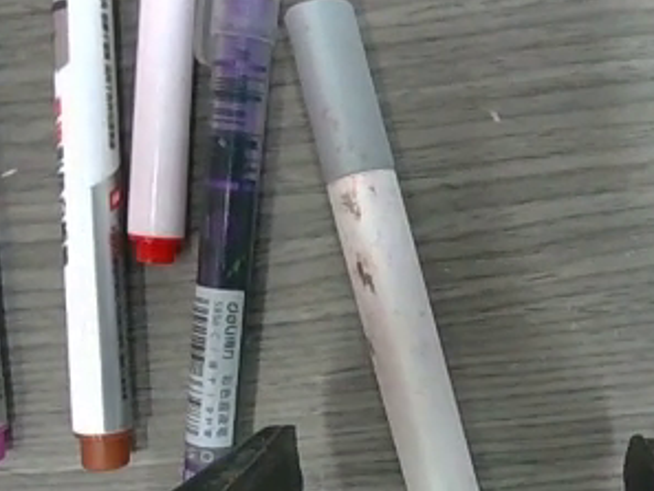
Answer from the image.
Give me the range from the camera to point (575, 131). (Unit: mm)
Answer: 155 millimeters
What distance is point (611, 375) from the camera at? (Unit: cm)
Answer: 15.5 centimeters
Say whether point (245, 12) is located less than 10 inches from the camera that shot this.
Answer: yep
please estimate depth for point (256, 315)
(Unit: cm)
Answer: 16.9 centimeters
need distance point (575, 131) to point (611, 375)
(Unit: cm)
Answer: 4.6 centimeters
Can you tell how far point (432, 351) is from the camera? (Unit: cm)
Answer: 15.6 centimeters
